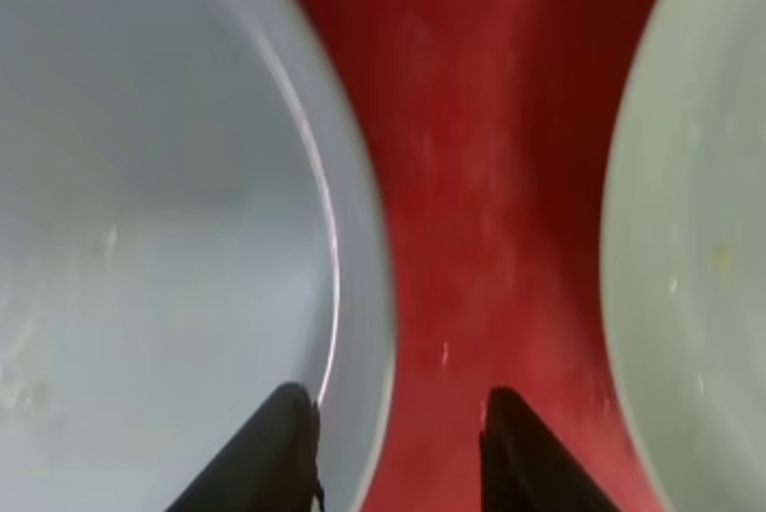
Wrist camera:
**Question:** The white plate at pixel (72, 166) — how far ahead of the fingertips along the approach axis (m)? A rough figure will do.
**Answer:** 0.03 metres.

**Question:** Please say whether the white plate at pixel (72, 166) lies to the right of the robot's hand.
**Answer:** No.

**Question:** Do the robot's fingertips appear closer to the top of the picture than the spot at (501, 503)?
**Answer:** Yes.

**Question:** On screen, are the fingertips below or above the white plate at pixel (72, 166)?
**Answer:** Below.

